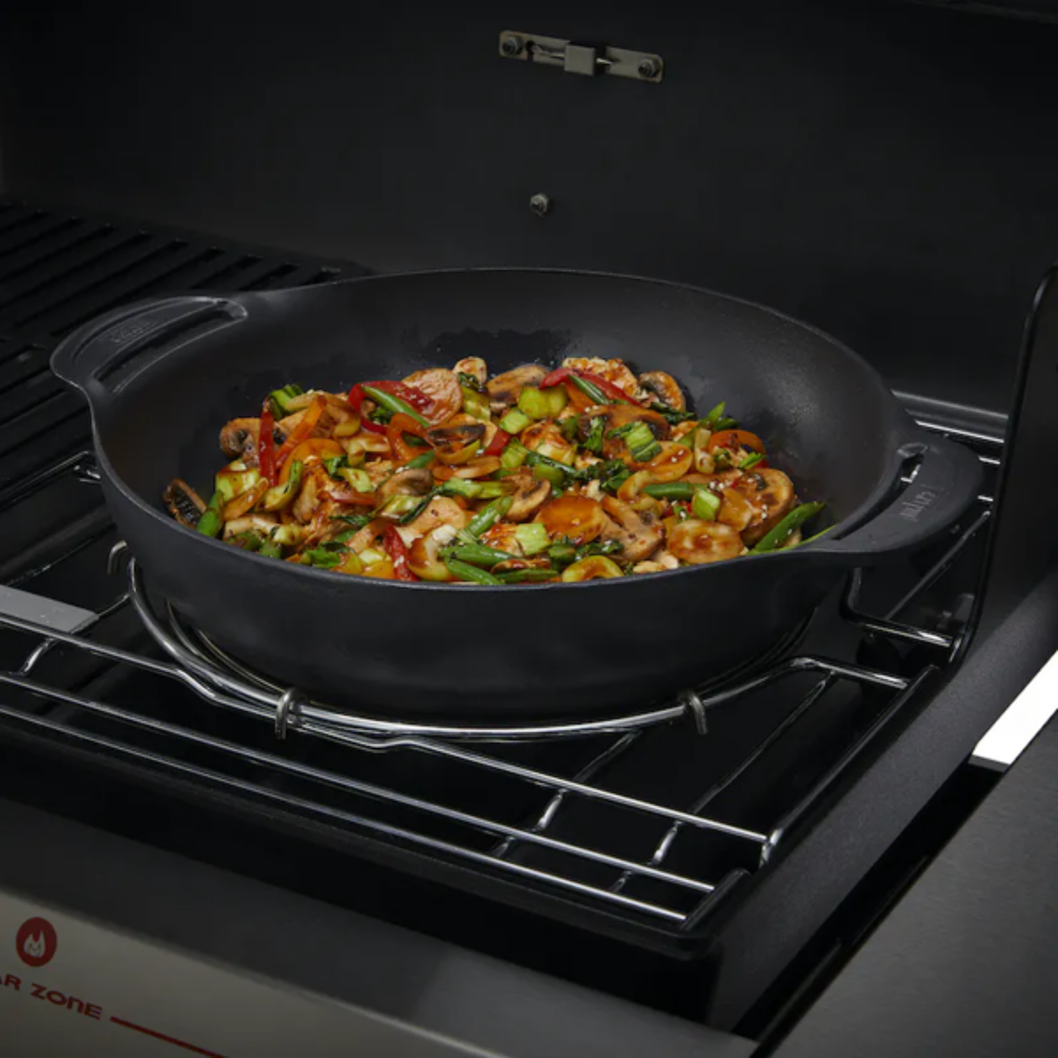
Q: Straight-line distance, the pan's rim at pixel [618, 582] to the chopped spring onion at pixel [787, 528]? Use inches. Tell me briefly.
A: Roughly 7.1 inches in a straight line.
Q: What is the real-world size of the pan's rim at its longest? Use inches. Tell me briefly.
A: Somewhere around 13.3 inches.
